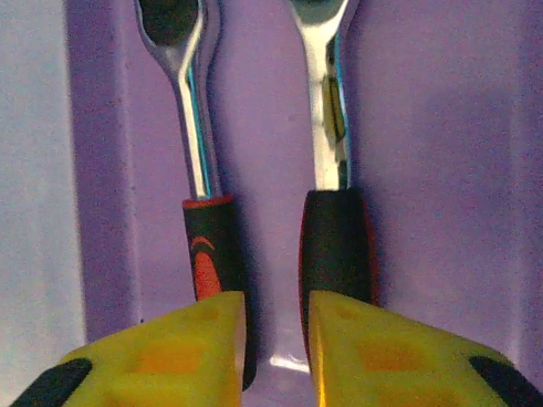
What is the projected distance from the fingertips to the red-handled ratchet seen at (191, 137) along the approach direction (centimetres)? 6.5
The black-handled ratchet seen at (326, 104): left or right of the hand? right
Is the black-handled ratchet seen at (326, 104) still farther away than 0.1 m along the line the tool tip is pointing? No.
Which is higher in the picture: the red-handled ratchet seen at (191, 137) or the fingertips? The red-handled ratchet seen at (191, 137).
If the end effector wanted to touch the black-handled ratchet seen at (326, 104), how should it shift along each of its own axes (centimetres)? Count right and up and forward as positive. (1.5, 2.8, 5.5)
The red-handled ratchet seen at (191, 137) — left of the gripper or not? Yes.
